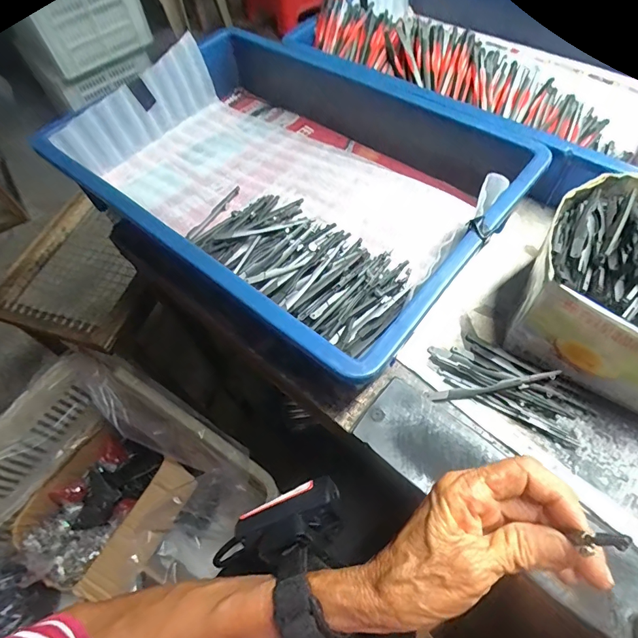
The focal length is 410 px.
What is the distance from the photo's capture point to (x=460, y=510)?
0.703ft

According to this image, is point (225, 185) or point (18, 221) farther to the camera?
point (18, 221)

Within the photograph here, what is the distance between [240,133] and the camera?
0.52m

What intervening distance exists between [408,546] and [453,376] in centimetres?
15.4

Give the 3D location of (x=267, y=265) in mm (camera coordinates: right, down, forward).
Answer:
(-48, -50, 390)

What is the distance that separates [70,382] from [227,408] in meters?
0.33

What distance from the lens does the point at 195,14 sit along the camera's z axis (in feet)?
5.32

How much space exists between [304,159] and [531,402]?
1.131 feet

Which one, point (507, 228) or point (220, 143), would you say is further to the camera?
point (220, 143)

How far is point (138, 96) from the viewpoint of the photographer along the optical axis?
0.47 meters

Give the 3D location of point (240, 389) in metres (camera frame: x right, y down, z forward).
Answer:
(-0.175, 0.156, 0.917)

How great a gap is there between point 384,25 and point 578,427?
48.0 cm

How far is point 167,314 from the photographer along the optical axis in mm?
927

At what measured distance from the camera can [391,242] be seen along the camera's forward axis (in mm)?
406

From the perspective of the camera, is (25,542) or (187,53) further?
(25,542)

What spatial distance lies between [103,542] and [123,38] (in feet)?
4.33

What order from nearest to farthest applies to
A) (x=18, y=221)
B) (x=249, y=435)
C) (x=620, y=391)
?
(x=620, y=391) < (x=249, y=435) < (x=18, y=221)

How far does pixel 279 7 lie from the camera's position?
65.56 inches

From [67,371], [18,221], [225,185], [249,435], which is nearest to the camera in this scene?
[225,185]

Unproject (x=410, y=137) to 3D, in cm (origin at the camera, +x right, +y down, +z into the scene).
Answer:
(9.7, -19.2, 43.8)

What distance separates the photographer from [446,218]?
409 millimetres

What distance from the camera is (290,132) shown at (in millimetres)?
510

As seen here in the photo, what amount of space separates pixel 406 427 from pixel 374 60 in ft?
1.35
